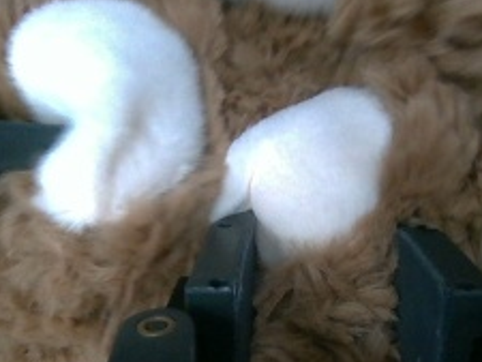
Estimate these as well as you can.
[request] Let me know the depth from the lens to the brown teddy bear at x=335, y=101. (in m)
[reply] About 0.084m from the camera.
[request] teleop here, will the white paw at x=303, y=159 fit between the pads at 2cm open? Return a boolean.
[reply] false
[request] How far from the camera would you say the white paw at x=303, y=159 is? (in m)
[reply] That's 0.081m.
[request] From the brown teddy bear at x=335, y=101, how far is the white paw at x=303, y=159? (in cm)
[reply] Best guess: 1.3cm.
